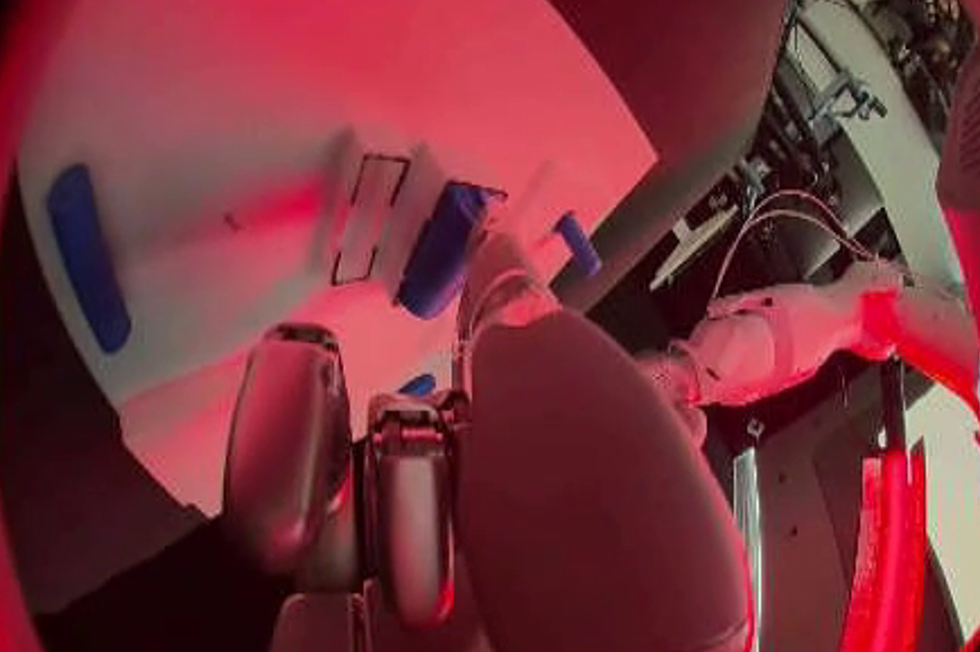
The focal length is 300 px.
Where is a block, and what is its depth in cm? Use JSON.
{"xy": [445, 244], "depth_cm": 12.6}
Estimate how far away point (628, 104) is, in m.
0.17
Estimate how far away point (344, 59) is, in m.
0.06
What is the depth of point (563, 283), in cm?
41.3
